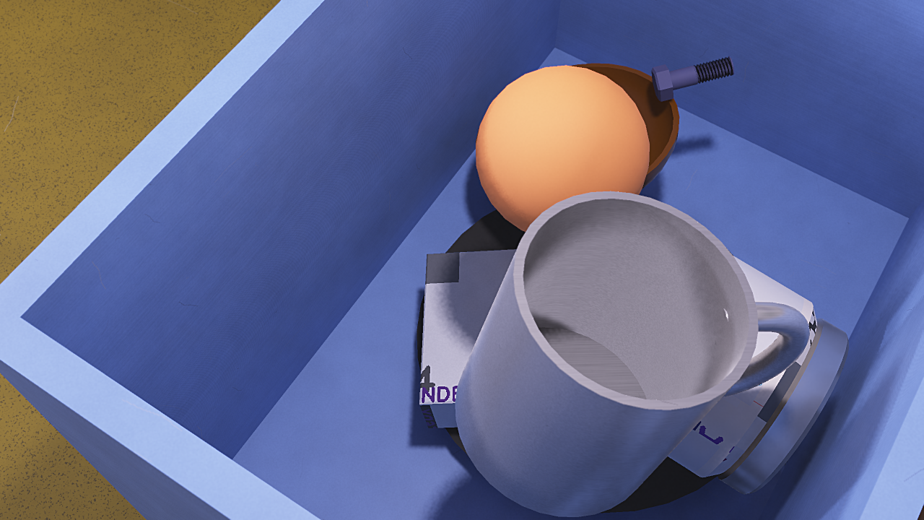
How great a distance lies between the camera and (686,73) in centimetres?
50.5

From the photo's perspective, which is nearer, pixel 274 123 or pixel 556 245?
pixel 556 245

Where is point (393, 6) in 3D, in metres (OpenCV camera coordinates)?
(-0.028, -0.104, 0.414)

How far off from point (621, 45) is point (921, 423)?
0.362 metres

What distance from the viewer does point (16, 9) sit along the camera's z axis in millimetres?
655

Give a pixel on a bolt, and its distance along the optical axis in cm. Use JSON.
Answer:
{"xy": [688, 76], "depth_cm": 50.5}

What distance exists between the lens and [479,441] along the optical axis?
34.9 centimetres

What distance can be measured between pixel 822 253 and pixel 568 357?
241mm

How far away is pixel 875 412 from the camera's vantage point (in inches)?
13.33

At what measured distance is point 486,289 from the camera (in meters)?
0.495

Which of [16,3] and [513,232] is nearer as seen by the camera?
[513,232]

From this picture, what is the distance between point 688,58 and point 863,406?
0.269 metres

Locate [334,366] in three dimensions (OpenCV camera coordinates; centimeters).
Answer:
(-6.7, 5.6, 52.8)

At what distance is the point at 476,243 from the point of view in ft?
1.801

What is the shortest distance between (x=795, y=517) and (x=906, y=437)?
0.108 meters

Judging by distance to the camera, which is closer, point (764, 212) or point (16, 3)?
point (764, 212)

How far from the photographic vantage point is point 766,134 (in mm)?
589

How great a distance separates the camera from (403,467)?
0.502 meters
